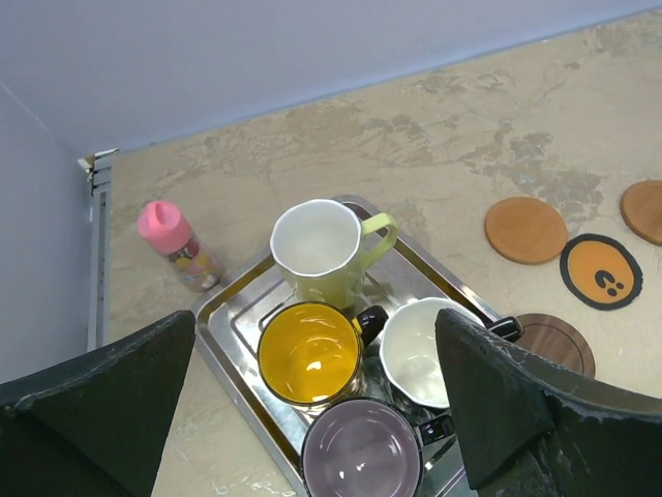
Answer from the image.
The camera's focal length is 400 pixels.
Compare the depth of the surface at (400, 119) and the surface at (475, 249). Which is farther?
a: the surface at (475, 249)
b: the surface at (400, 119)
b
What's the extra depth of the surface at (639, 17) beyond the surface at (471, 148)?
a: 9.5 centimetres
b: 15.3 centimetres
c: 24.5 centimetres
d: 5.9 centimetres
a
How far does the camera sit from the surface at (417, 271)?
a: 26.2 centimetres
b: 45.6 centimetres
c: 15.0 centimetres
b
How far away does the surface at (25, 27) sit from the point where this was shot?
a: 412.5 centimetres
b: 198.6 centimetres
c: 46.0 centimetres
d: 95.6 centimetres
c
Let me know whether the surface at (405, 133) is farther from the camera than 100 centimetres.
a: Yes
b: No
b
